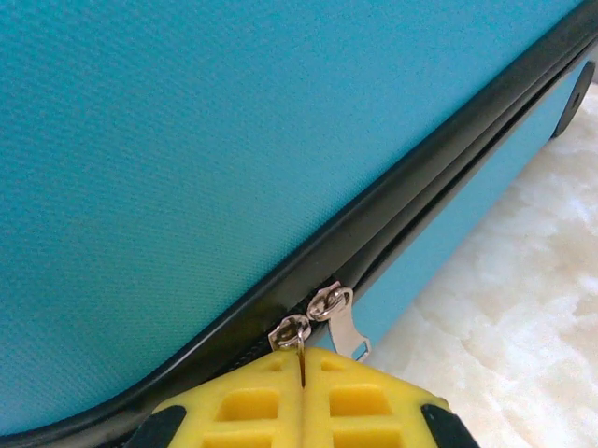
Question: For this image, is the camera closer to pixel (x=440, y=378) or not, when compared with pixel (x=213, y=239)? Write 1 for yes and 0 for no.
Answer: 0

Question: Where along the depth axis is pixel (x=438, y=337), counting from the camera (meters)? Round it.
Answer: 0.20

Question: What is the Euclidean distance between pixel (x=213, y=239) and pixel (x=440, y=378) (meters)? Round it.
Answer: 0.16

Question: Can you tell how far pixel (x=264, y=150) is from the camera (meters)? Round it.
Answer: 0.06

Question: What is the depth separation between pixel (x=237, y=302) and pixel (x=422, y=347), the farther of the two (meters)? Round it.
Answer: 0.12

